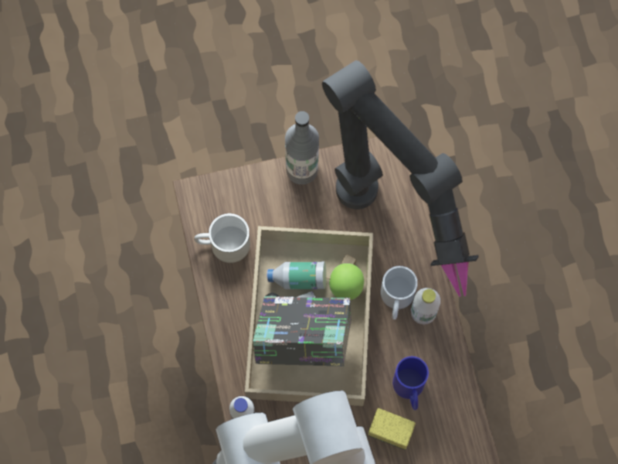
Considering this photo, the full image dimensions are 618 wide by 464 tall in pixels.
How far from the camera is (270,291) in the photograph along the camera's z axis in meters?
3.014

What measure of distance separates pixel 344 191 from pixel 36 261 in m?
1.086

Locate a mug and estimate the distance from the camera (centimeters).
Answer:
[227, 238], 305.3 centimeters

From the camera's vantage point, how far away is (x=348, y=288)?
2.940 m

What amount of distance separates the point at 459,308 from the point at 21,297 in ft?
4.006

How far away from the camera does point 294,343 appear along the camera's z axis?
2.778 m

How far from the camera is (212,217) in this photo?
307.4 cm

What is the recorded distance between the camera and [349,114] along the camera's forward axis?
271.5cm

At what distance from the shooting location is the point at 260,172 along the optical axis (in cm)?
311.1

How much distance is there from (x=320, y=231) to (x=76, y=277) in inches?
39.15

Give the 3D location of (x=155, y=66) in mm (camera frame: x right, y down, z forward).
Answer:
(-454, -491, 3914)

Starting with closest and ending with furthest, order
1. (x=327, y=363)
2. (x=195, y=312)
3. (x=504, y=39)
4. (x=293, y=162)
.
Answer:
(x=327, y=363)
(x=293, y=162)
(x=195, y=312)
(x=504, y=39)

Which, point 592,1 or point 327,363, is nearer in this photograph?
point 327,363

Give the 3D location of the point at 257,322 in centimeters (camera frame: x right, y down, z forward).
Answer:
(-11.6, 20.4, 299.0)

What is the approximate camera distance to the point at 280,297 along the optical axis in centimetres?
291.2

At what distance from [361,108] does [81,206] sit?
53.09 inches

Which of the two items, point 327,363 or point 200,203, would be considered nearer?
point 327,363

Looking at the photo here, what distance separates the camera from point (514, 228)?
12.320 feet
